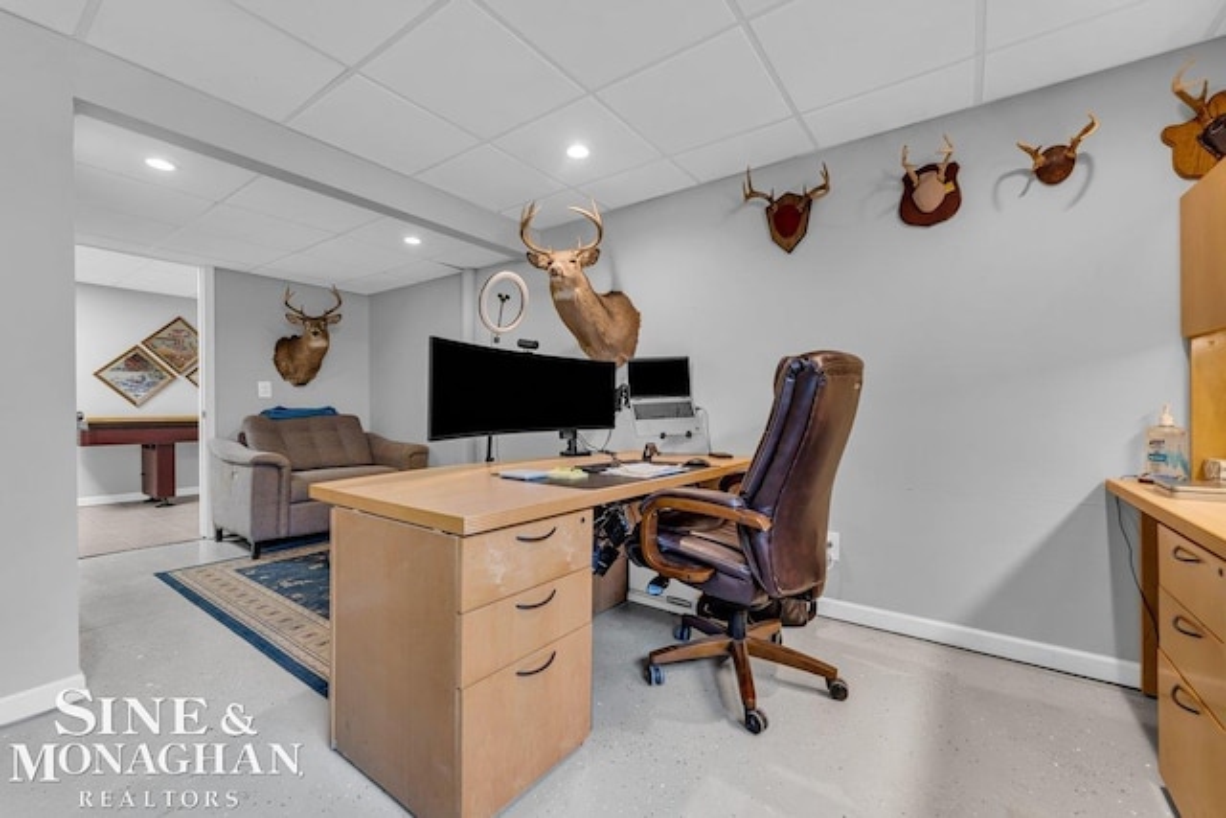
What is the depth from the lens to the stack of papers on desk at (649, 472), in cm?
213.3
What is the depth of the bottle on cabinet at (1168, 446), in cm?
182.0
